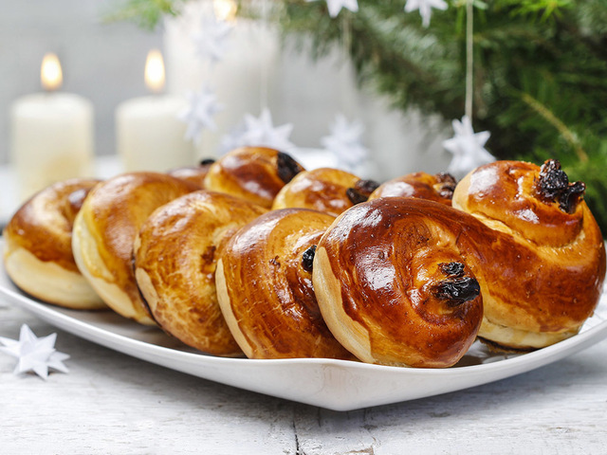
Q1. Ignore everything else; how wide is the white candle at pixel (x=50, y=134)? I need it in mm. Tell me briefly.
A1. The real width of the white candle at pixel (x=50, y=134) is roughly 63 millimetres.

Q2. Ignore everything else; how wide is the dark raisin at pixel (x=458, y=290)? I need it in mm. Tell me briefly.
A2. The real width of the dark raisin at pixel (x=458, y=290) is roughly 10 millimetres.

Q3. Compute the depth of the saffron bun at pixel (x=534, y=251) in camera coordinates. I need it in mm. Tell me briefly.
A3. Along the camera's viewing axis, the saffron bun at pixel (x=534, y=251) is 443 millimetres out.

